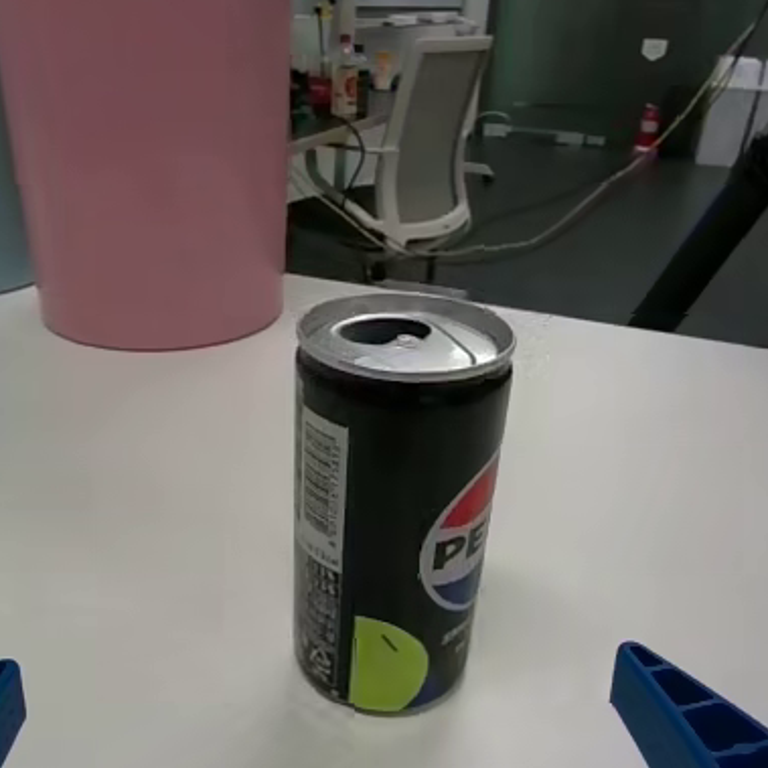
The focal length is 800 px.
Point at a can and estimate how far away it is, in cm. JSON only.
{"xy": [398, 432], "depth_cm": 17.4}
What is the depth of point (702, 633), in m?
0.25
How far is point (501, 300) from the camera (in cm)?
312.9
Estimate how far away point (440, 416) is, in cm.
17.3
